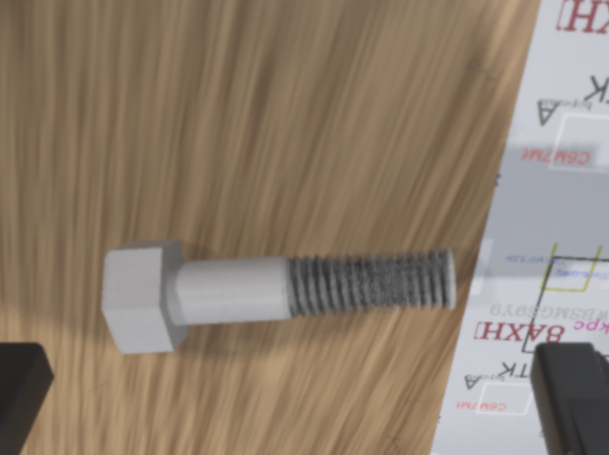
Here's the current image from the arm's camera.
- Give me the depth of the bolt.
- roughly 109 millimeters
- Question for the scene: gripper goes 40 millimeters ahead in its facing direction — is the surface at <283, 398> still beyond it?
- no
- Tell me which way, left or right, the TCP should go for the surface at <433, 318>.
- right
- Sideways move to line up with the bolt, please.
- 6 millimeters to the left
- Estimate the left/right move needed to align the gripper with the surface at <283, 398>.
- 6 millimeters to the left
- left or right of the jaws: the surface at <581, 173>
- right
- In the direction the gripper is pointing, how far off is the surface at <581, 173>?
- roughly 22 millimeters
